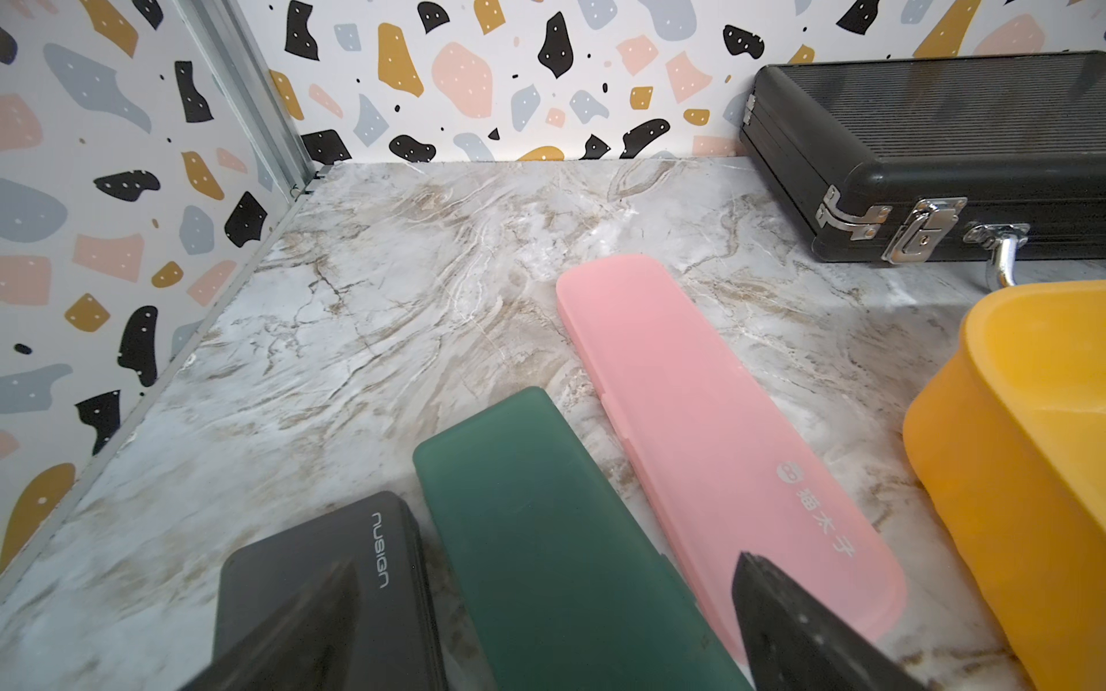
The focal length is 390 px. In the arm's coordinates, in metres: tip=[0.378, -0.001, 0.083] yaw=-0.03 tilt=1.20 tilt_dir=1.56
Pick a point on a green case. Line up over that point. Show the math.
Green case: pixel (581, 606)
Spot straight below the gripper: (553, 622)
Offset right in the picture ~ 0.010 m
Offset up in the picture ~ 0.004 m
Picture right, in the arm's axes = (cos(yaw), sin(yaw)) = (cos(-0.03), sin(-0.03)) = (1.000, -0.030)
Picture up, in the arm's axes = (-sin(yaw), cos(yaw)) = (0.030, 1.000)
Move = offset right * picture right + offset up * picture up = 0.010 * (1.000, -0.030) + 0.004 * (0.030, 1.000) = (0.010, 0.004) m
Goal = tip + move = (0.378, -0.001) + (0.010, 0.004) = (0.388, 0.003) m
Distance to move = sqrt(0.010**2 + 0.004**2) = 0.011 m
Lined up to begin with (within 0.02 m)? 0.011 < 0.02, so yes
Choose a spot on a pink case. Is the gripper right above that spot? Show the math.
Pink case: pixel (739, 485)
Spot straight below the gripper: (553, 622)
Offset right in the picture ~ 0.083 m
Offset up in the picture ~ 0.049 m
Picture right, in the arm's axes = (cos(yaw), sin(yaw)) = (cos(-0.03), sin(-0.03)) = (1.000, -0.030)
Picture up, in the arm's axes = (-sin(yaw), cos(yaw)) = (0.030, 1.000)
Move = offset right * picture right + offset up * picture up = 0.083 * (1.000, -0.030) + 0.049 * (0.030, 1.000) = (0.084, 0.047) m
Goal = tip + move = (0.378, -0.001) + (0.084, 0.047) = (0.462, 0.046) m
Distance to move = sqrt(0.084**2 + 0.047**2) = 0.096 m
Lined up (within 0.02 m)? 0.096 >= 0.02, so no
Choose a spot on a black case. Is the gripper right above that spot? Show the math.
Black case: pixel (977, 135)
Spot straight below the gripper: (553, 622)
Offset right in the picture ~ 0.274 m
Offset up in the picture ~ 0.238 m
Picture right, in the arm's axes = (cos(yaw), sin(yaw)) = (cos(-0.03), sin(-0.03)) = (1.000, -0.030)
Picture up, in the arm's axes = (-sin(yaw), cos(yaw)) = (0.030, 1.000)
Move = offset right * picture right + offset up * picture up = 0.274 * (1.000, -0.030) + 0.238 * (0.030, 1.000) = (0.281, 0.230) m
Goal = tip + move = (0.378, -0.001) + (0.281, 0.230) = (0.659, 0.229) m
Distance to move = sqrt(0.281**2 + 0.230**2) = 0.363 m
Lined up (within 0.02 m)? 0.363 >= 0.02, so no
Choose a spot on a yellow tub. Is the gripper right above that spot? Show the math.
Yellow tub: pixel (1004, 430)
Spot straight below the gripper: (553, 622)
Offset right in the picture ~ 0.156 m
Offset up in the picture ~ 0.046 m
Picture right, in the arm's axes = (cos(yaw), sin(yaw)) = (cos(-0.03), sin(-0.03)) = (1.000, -0.030)
Picture up, in the arm's axes = (-sin(yaw), cos(yaw)) = (0.030, 1.000)
Move = offset right * picture right + offset up * picture up = 0.156 * (1.000, -0.030) + 0.046 * (0.030, 1.000) = (0.157, 0.041) m
Goal = tip + move = (0.378, -0.001) + (0.157, 0.041) = (0.535, 0.040) m
Distance to move = sqrt(0.157**2 + 0.041**2) = 0.162 m
Lined up (within 0.02 m)? 0.162 >= 0.02, so no
